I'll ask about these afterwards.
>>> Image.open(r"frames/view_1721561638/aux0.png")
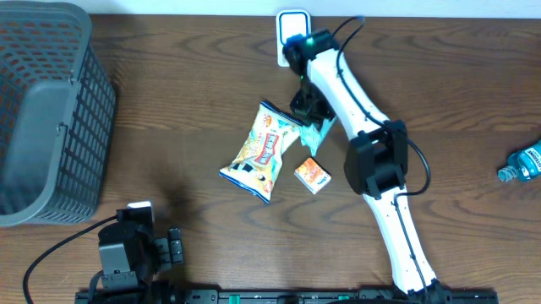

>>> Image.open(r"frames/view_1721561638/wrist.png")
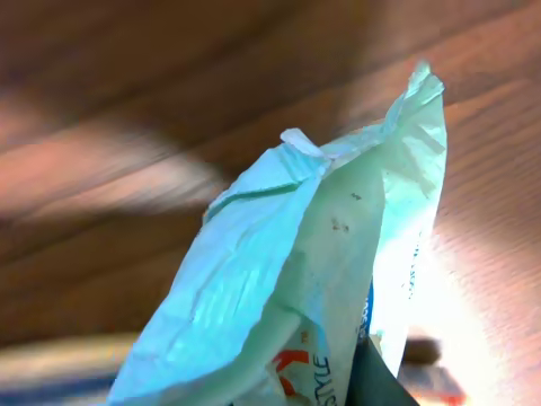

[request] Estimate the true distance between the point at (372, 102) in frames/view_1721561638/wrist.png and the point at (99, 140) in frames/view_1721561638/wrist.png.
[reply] 73 mm.
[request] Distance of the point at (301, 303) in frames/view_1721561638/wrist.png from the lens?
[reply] 68 mm.
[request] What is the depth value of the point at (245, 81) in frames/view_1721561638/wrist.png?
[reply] 93 mm.
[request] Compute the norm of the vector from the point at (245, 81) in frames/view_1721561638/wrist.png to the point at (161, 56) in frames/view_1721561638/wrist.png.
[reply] 20 mm.
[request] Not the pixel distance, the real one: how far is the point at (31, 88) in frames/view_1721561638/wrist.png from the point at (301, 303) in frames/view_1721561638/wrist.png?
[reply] 77 mm.
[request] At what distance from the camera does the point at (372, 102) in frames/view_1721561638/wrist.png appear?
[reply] 100 mm.
